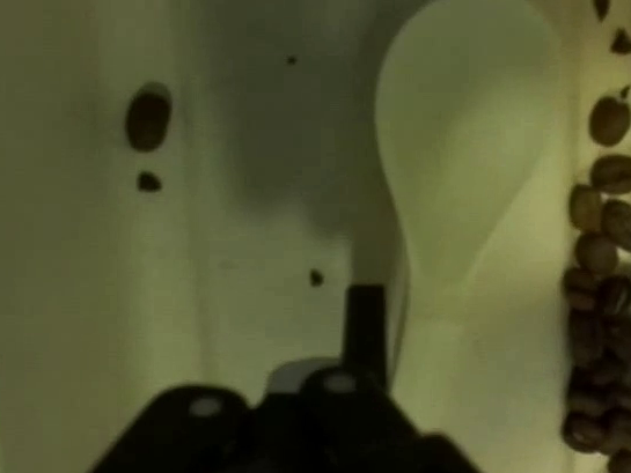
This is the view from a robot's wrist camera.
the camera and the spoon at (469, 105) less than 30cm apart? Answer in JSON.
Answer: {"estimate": true}
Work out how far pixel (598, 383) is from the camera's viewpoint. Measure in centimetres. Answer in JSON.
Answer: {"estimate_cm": 18.9}
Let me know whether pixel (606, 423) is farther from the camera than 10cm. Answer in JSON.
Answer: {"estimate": true}
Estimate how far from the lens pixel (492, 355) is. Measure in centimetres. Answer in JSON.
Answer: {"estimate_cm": 18.8}
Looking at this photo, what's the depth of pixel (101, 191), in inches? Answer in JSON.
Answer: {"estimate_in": 6.7}
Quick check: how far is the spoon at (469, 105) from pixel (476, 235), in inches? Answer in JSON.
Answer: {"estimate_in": 1.1}
